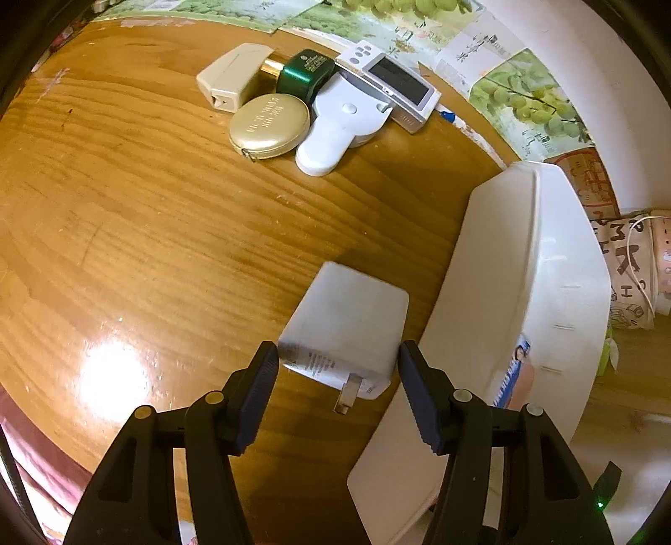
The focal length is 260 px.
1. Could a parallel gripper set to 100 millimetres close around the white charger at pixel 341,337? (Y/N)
Y
